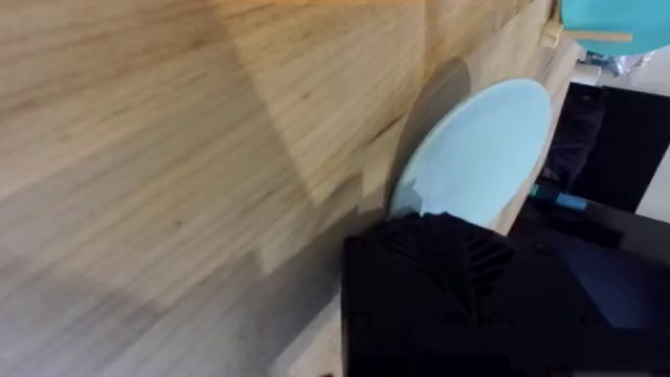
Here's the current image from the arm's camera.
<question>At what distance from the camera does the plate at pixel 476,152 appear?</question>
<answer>19.5 cm</answer>
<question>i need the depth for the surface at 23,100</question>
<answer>5.8 cm</answer>
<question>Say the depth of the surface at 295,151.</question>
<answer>11.7 cm</answer>
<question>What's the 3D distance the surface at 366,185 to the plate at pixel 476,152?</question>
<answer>6.9 cm</answer>
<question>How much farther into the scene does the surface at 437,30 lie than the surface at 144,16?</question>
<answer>10.4 cm</answer>
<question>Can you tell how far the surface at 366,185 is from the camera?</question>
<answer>16.4 cm</answer>
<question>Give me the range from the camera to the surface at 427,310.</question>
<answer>13.0 cm</answer>
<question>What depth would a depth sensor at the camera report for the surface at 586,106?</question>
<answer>142.5 cm</answer>
